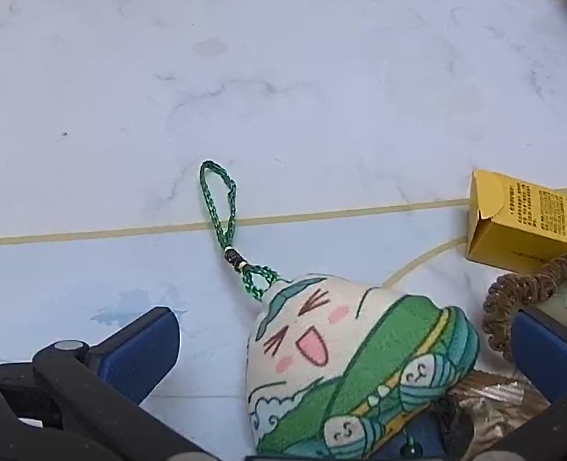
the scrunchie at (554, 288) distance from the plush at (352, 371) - 10.3 cm
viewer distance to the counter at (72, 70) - 28.2 cm
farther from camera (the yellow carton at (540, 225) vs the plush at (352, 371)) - the yellow carton
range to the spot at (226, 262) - 22.0 cm
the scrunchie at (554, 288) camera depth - 19.4 cm
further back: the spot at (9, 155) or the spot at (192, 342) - the spot at (9, 155)
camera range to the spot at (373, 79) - 30.4 cm
